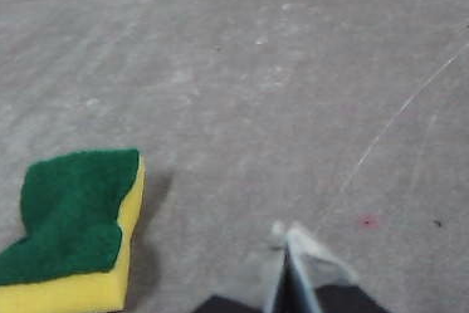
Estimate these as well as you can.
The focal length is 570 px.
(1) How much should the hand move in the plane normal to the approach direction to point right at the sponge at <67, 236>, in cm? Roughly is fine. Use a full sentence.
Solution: The sideways and vertical offset from the gripper's axis to the sponge at <67, 236> is 11cm left and 8cm down.
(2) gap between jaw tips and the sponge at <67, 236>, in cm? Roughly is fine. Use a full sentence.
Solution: The sponge at <67, 236> is located 18cm from the end effector's fingertips.
